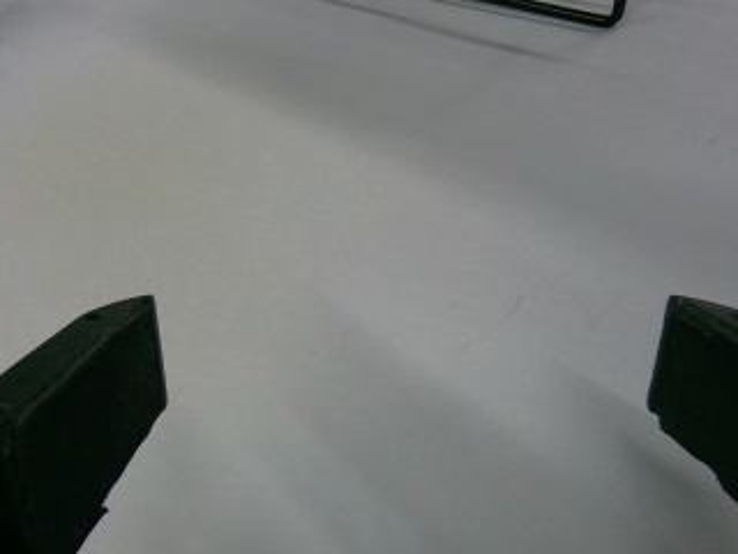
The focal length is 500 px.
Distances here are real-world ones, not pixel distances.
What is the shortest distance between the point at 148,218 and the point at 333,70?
102 mm

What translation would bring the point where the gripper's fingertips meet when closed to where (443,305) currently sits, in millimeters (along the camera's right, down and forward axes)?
(14, 2, 26)

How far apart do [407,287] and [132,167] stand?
0.138 meters

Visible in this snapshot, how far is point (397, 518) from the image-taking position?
0.110m

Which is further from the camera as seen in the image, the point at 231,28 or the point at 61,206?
the point at 231,28

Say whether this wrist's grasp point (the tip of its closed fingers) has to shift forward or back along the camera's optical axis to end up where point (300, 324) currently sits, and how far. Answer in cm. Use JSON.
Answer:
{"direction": "forward", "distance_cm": 3.3}

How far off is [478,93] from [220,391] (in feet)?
0.461

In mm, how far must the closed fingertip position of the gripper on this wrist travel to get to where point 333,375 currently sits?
33

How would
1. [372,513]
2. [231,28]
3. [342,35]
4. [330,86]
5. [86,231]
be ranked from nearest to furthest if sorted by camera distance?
[372,513] < [86,231] < [330,86] < [342,35] < [231,28]

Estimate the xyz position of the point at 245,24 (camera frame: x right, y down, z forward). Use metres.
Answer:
(-0.066, -0.135, 0.266)

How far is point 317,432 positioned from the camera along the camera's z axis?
12.5 centimetres

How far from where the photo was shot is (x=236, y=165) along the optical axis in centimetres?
19.6

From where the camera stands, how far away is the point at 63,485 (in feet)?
0.207

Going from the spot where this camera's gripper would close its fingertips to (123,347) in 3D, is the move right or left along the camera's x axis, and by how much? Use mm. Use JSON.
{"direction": "left", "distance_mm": 45}

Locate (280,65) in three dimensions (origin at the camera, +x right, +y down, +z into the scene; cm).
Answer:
(-4.2, -9.9, 23.3)

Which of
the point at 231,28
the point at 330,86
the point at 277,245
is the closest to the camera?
the point at 277,245

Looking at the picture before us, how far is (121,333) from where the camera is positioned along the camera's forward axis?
0.253 feet

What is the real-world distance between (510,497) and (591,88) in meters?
0.143

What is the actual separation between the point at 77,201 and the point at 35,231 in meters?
0.020

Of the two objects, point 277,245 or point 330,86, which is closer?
point 277,245

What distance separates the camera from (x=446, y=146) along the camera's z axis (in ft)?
0.578

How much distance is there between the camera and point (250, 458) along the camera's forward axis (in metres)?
0.125

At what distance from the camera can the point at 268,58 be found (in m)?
0.239

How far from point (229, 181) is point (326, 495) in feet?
0.404

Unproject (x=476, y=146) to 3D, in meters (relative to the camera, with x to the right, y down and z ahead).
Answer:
(0.037, -0.045, 0.174)

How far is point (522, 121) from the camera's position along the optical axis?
0.577ft

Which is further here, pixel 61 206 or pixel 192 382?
pixel 61 206
